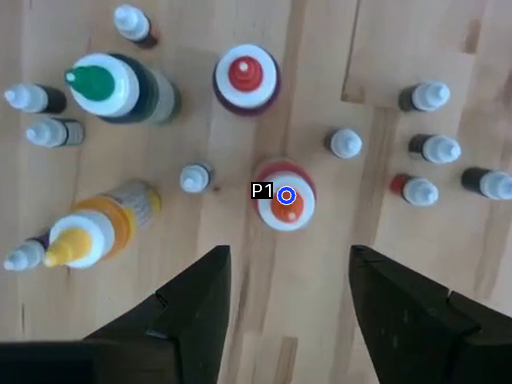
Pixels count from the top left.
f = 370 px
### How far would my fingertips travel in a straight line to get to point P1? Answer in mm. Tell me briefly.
63mm away.

